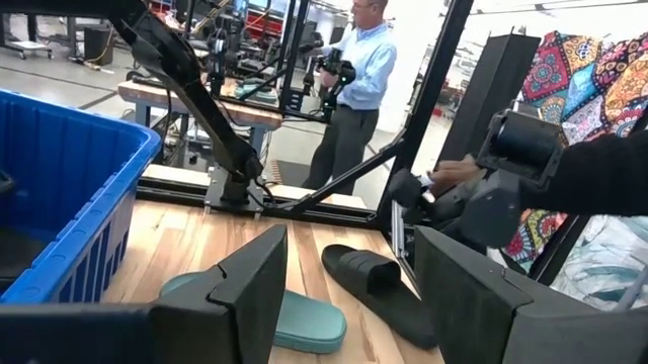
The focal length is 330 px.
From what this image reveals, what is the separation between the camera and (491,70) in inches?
115.24

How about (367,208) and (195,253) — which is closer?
(195,253)

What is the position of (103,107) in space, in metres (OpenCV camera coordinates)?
(-2.247, -0.779, 3.275)

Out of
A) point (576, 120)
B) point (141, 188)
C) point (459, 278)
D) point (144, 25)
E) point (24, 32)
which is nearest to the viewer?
point (459, 278)

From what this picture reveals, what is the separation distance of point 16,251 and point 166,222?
222 mm

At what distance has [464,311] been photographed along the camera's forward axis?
0.07 meters

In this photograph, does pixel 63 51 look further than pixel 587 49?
Yes

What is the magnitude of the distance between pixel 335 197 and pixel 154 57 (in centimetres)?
57.3

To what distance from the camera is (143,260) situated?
20.58 inches

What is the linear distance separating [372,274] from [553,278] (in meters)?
2.22

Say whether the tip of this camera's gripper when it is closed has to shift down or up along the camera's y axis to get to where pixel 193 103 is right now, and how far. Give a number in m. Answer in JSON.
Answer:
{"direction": "up", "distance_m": 0.153}

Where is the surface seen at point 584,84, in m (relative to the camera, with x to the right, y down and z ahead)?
(1.824, -0.710, 2.290)

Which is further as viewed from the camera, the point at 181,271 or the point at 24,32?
the point at 24,32

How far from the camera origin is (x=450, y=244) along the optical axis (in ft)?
0.30

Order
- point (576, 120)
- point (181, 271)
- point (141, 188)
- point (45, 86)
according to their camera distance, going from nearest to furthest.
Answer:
point (181, 271) → point (141, 188) → point (576, 120) → point (45, 86)

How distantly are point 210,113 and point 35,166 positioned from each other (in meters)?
0.26

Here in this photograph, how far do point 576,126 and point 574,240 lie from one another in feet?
2.62

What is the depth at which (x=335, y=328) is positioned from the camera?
1.511 feet

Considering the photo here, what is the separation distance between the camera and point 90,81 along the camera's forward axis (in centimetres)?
397.8

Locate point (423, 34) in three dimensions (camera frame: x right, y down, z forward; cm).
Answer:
(130.9, -202.3, 439.2)

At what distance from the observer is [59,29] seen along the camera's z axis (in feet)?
14.91

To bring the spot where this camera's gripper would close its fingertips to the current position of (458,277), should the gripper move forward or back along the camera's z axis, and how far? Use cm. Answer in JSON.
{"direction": "back", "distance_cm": 3.5}

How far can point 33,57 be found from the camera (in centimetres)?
419.0

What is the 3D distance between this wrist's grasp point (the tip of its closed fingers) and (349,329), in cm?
44.3

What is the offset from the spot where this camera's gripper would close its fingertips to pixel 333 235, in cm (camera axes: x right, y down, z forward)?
(0.6, 9.6, 64.5)

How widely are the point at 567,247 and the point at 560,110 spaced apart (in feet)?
3.48

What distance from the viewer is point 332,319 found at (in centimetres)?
47.5
